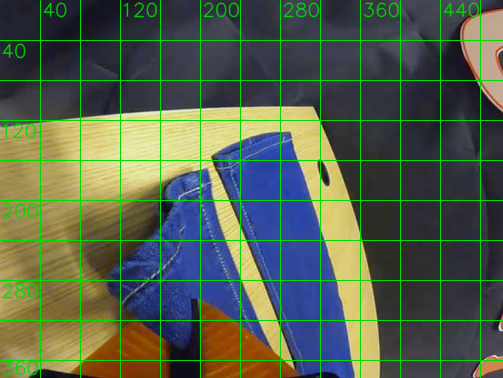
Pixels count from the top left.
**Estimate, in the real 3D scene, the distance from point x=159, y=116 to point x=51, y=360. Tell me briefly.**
approx 9.3 inches

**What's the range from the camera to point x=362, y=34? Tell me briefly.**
21.7 inches from the camera.

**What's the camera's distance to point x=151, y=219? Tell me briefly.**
Estimated at 8.2 inches.

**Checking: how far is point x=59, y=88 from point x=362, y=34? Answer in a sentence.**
I get 34.0 inches.

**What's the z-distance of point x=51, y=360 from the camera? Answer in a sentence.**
The camera is 4.4 inches from point x=51, y=360.

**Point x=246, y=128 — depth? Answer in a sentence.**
That's 14.8 inches.

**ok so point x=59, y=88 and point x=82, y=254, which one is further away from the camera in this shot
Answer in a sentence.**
Point x=59, y=88 is farther.

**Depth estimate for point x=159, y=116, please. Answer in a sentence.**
The depth is 9.8 inches.

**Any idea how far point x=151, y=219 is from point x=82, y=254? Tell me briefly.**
Around 2.5 inches, point to point.

